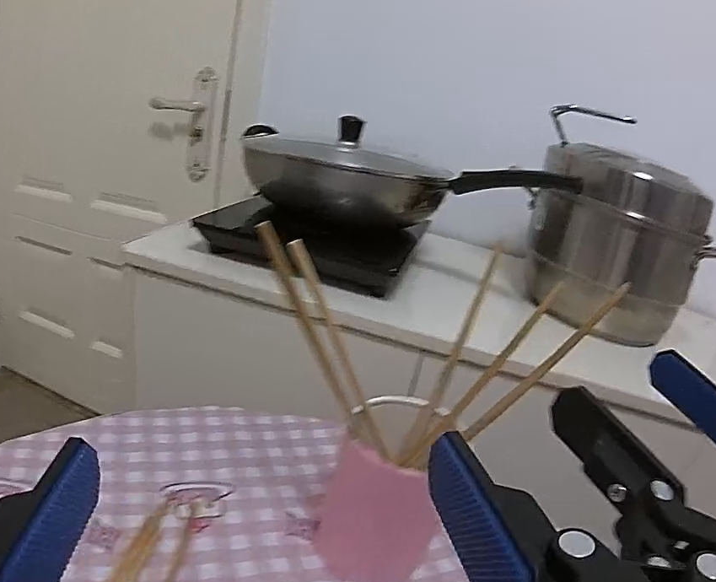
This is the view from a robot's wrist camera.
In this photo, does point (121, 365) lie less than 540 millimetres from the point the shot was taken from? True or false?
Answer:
false
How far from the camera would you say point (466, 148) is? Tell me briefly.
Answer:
From where the picture was taken, point (466, 148) is about 954 millimetres away.
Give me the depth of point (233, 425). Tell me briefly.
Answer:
The camera sees point (233, 425) at a depth of 448 millimetres.
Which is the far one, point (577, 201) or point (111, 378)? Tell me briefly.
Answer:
Comparing how far point (577, 201) and point (111, 378) are from the camera, the farther is point (111, 378).
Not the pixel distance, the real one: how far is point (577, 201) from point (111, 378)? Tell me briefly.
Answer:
A straight line from point (577, 201) to point (111, 378) would be 1277 millimetres long.
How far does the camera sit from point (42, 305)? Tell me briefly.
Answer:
The depth of point (42, 305) is 1353 millimetres.
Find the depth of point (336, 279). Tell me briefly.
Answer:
Point (336, 279) has a depth from the camera of 633 millimetres.
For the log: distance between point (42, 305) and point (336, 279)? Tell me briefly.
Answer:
The distance from point (42, 305) to point (336, 279) is 1160 millimetres.
